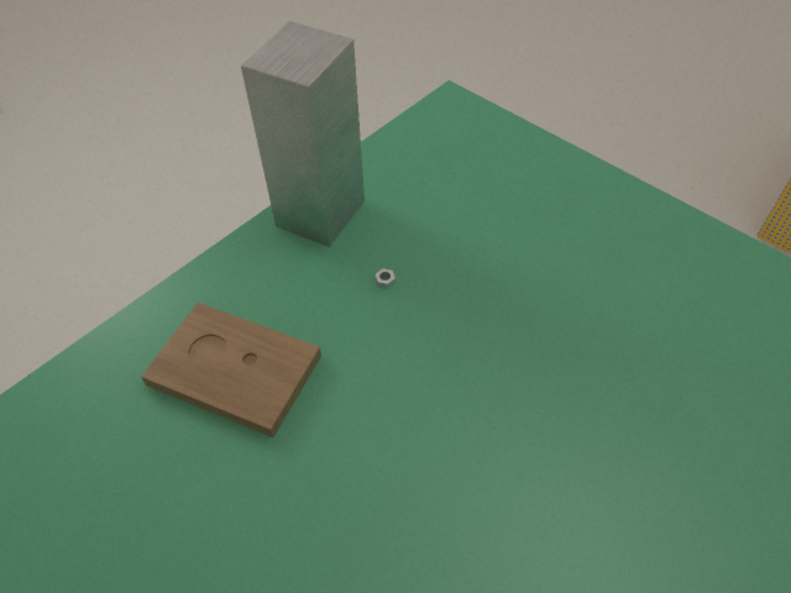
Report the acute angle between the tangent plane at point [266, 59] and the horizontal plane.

0 deg

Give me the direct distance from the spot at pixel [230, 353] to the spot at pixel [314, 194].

0.19 m

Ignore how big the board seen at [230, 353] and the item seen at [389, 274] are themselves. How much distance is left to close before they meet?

0.10 m

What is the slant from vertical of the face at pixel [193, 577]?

90 deg

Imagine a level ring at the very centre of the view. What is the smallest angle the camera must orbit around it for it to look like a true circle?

38 deg

